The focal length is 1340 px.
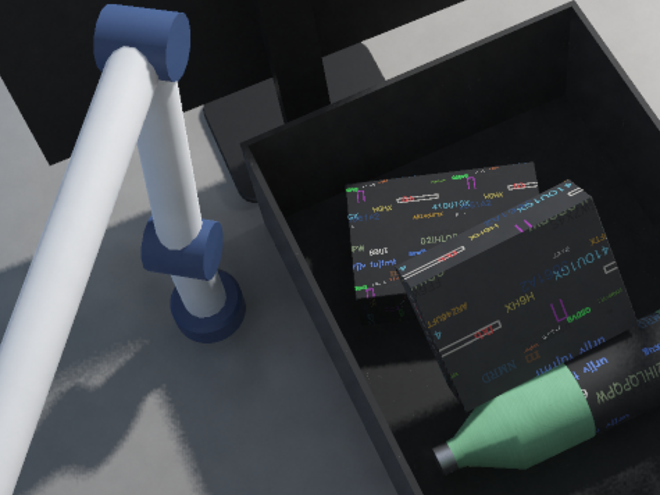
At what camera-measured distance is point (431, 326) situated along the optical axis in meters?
1.29

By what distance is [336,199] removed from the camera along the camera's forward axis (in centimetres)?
156.5

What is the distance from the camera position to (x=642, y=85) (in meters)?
1.60

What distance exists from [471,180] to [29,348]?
1.970 ft

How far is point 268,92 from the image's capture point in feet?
5.38

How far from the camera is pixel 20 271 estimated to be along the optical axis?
1.57 meters

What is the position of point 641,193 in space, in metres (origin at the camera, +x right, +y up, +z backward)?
(0.350, 0.060, -1.497)

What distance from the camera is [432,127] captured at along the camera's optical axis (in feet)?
5.04

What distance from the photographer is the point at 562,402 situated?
1.32m

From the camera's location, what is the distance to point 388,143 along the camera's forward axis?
5.006 ft

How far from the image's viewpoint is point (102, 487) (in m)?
1.43

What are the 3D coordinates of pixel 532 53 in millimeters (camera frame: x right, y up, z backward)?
(228, 218, -1499)

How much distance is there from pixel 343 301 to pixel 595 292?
1.004 feet

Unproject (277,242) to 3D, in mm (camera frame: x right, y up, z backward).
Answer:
(-59, 5, -1503)
